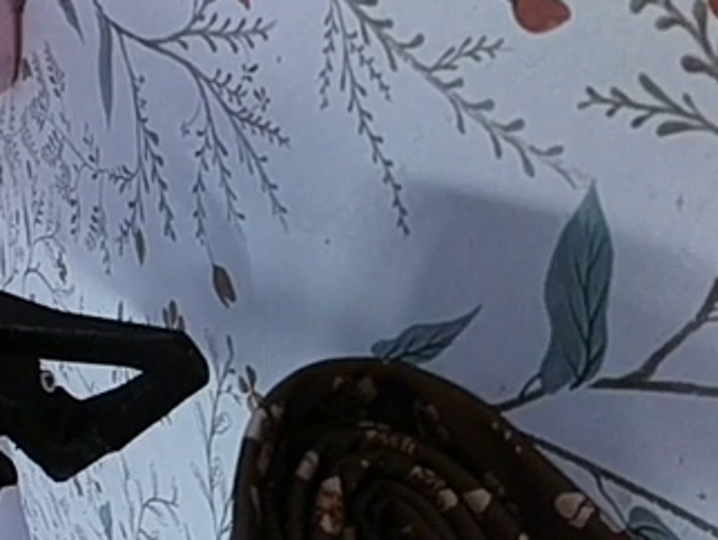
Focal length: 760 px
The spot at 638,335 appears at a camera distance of 0.090 meters.
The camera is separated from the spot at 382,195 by 0.128 meters.
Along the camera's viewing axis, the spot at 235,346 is 0.183 meters out.
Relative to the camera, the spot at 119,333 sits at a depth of 0.159 meters.
